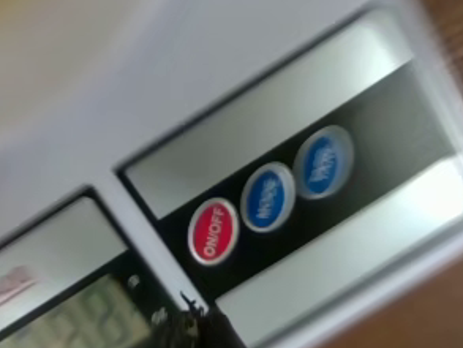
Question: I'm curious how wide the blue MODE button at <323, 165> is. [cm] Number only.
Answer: 1.3

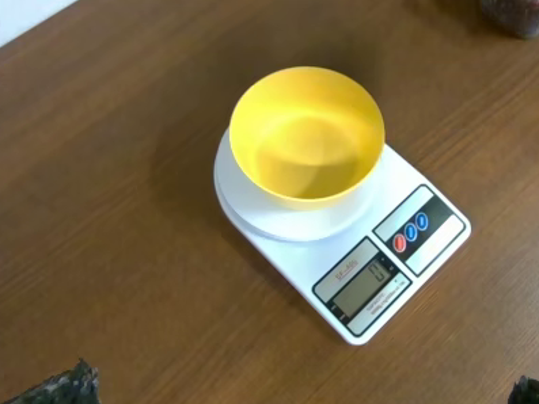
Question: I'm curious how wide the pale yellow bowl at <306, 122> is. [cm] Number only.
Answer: 11.5

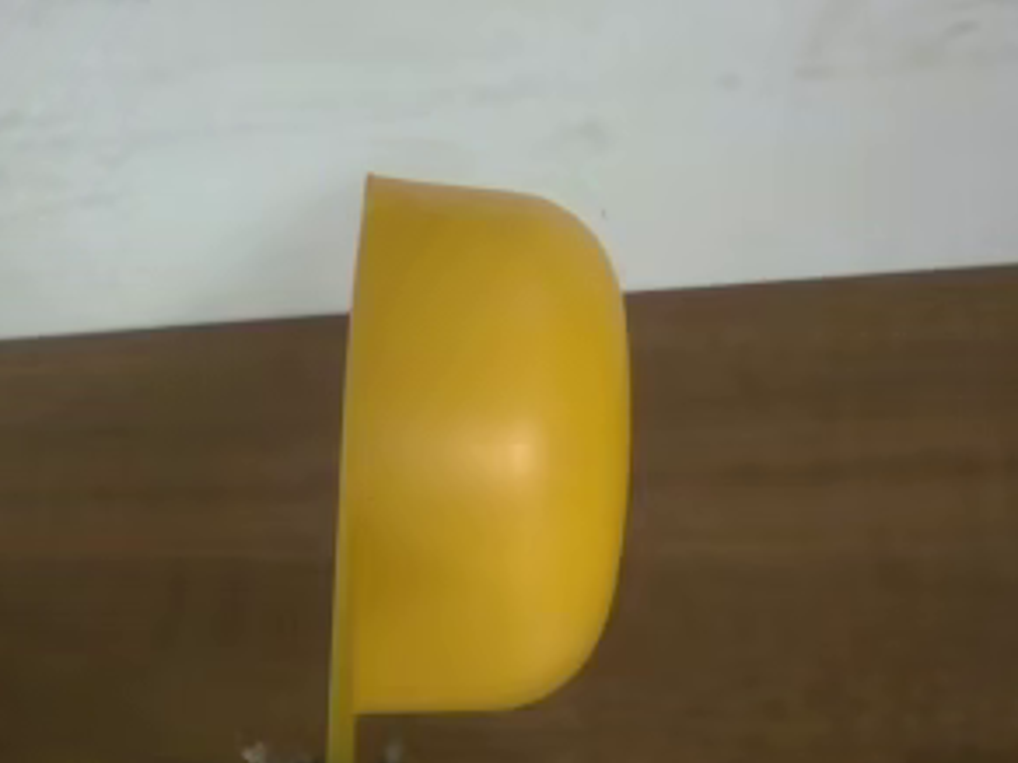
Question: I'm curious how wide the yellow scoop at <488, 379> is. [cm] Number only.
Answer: 2.7

